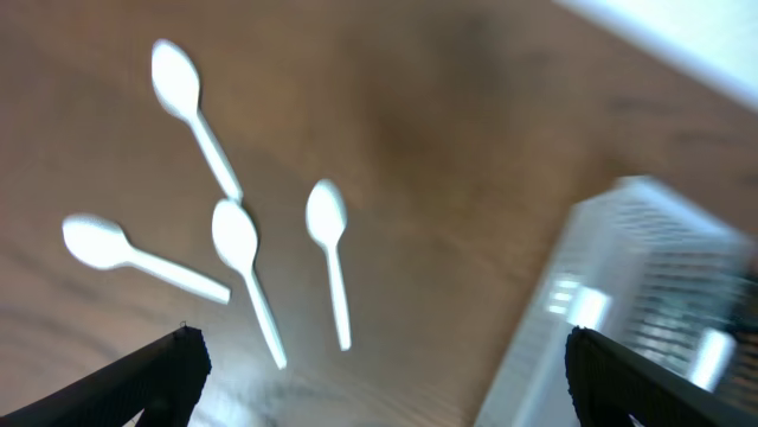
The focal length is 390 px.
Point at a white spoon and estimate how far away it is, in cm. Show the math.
Pixel: (174, 75)
Endpoints: (156, 42), (234, 199)
Size in pixels = √((234 - 156)² + (199 - 42)²) = 175 px
Real size ≈ 18.4 cm
Distance from the camera = focal length · real size / size in pixels = 390 · 18.4 / 175 = 41.0 cm
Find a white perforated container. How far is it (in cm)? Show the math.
Pixel: (641, 282)
Endpoints: (536, 289), (719, 374)
Size in pixels = √((719 - 536)² + (374 - 289)²) = 202 px
Real size ≈ 23.1 cm
Distance from the camera = focal length · real size / size in pixels = 390 · 23.1 / 202 = 44.6 cm
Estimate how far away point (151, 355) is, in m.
0.077
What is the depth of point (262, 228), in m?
0.390
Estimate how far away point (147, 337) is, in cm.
36.4
